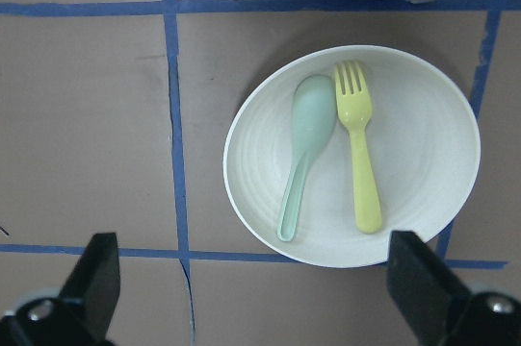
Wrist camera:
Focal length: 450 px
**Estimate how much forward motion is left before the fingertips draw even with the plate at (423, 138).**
0.19 metres

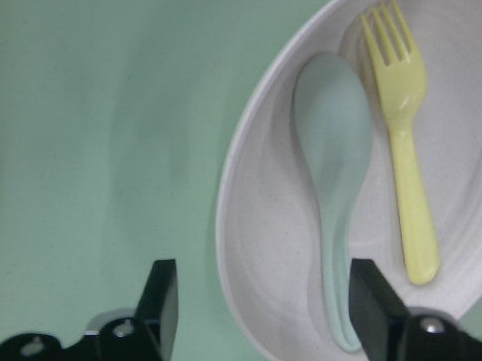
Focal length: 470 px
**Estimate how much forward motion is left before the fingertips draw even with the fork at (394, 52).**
0.05 metres

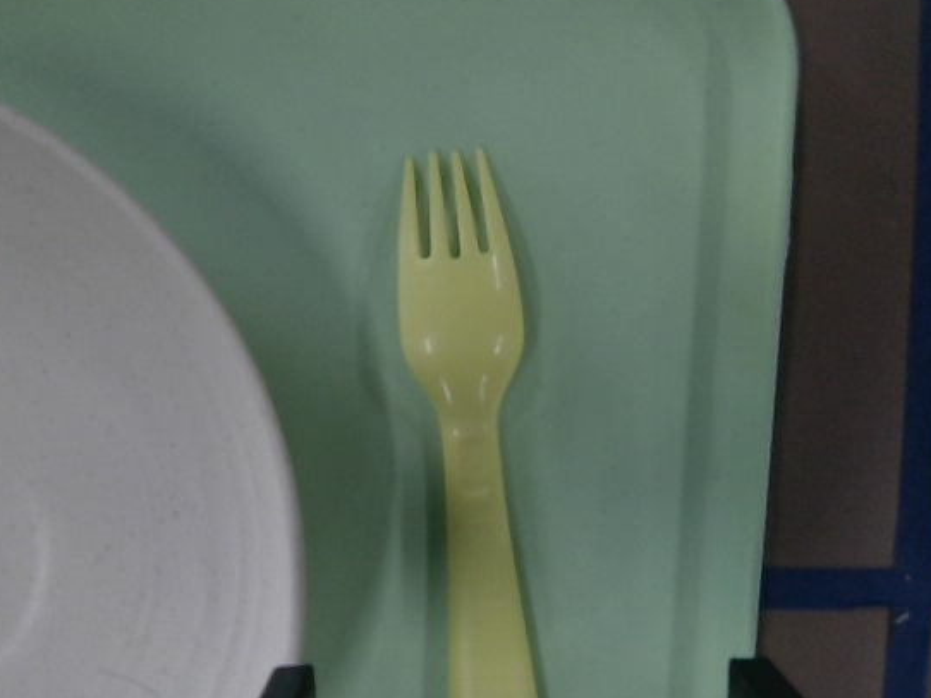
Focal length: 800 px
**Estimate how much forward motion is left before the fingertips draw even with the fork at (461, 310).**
0.02 metres

